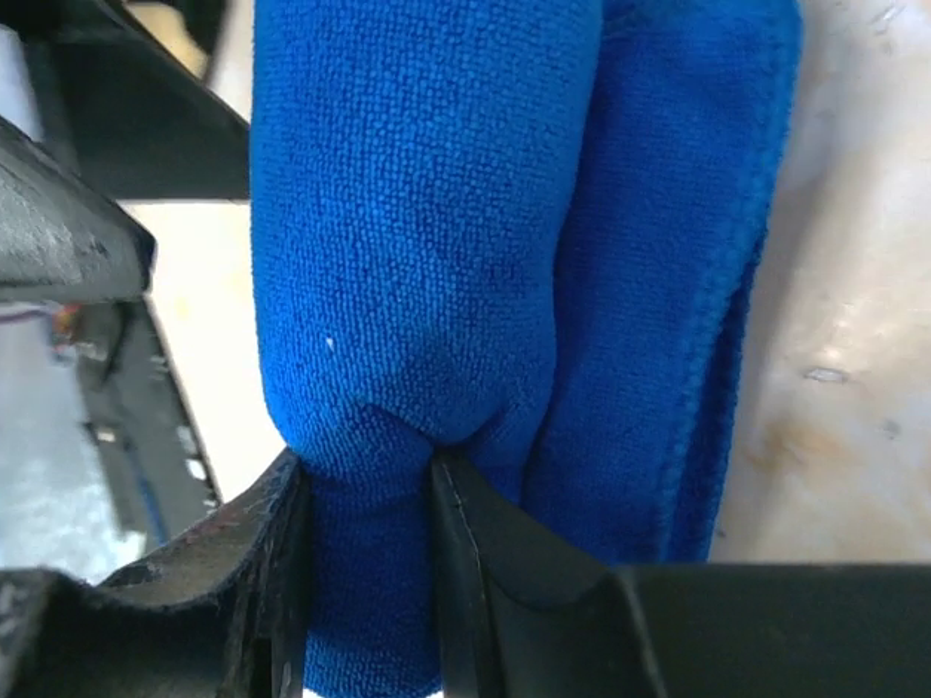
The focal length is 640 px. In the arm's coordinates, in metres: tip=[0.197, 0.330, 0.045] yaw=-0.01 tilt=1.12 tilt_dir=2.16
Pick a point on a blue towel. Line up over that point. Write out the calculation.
Blue towel: pixel (515, 152)
Where the gripper would land: (473, 436)
Gap right in the image ≈ 0.049 m
Gap up in the image ≈ 0.054 m
Image right, in the arm's axes = (cos(yaw), sin(yaw)) = (cos(-0.01), sin(-0.01)) = (1.000, -0.010)
Image up, in the arm's axes = (-sin(yaw), cos(yaw)) = (0.010, 1.000)
Move = gap right * image right + gap up * image up = 0.049 * (1.000, -0.010) + 0.054 * (0.010, 1.000) = (0.050, 0.054) m
Goal = tip + move = (0.197, 0.330) + (0.050, 0.054) = (0.247, 0.384) m
Distance to move = sqrt(0.050^2 + 0.054^2) = 0.074 m
Lined up before the move (within 0.02 m)? 0.074 >= 0.02, so no
